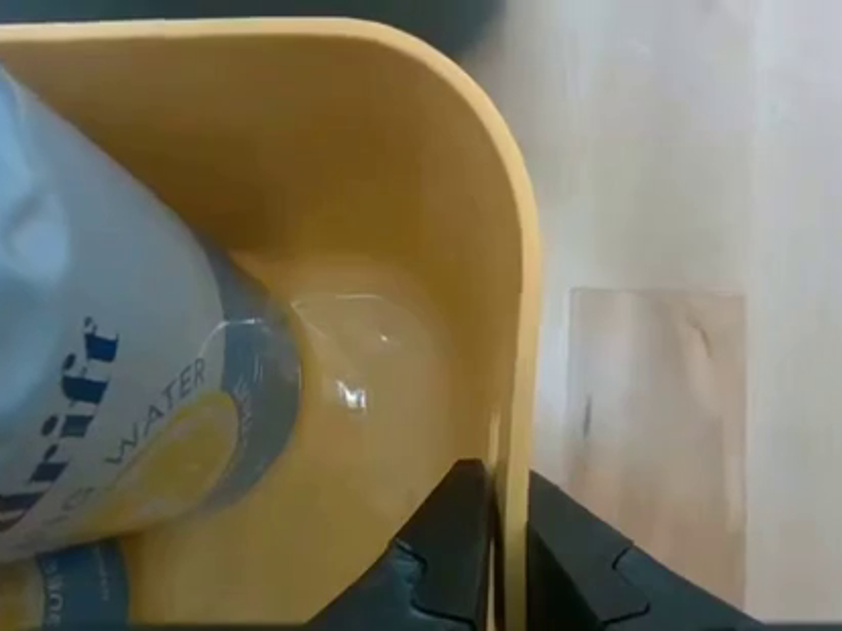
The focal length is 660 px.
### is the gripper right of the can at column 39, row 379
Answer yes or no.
yes

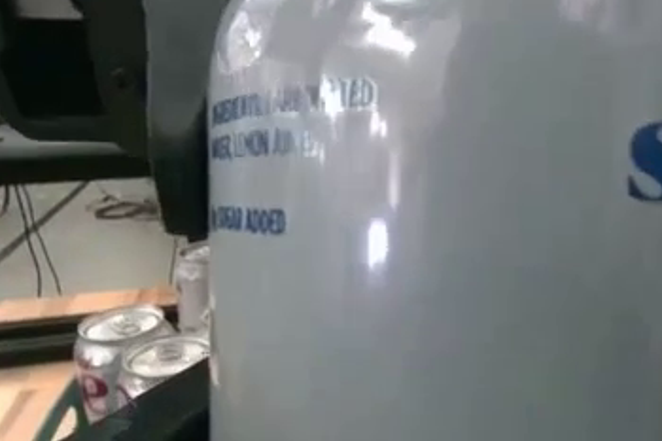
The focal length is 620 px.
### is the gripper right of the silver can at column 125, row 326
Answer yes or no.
yes

